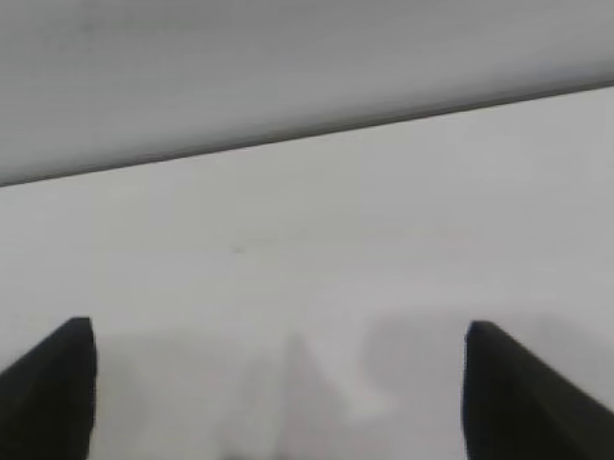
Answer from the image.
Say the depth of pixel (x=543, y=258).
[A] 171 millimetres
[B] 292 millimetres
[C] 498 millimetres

[B] 292 millimetres

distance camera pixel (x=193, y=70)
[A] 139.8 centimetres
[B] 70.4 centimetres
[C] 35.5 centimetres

[C] 35.5 centimetres

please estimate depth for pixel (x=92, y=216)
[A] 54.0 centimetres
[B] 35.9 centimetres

[B] 35.9 centimetres

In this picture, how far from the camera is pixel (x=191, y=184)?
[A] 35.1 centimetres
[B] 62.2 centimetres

[A] 35.1 centimetres

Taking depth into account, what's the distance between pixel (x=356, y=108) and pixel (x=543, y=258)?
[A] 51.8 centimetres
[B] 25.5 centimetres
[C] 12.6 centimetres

[C] 12.6 centimetres

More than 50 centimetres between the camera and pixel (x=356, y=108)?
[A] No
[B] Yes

[A] No

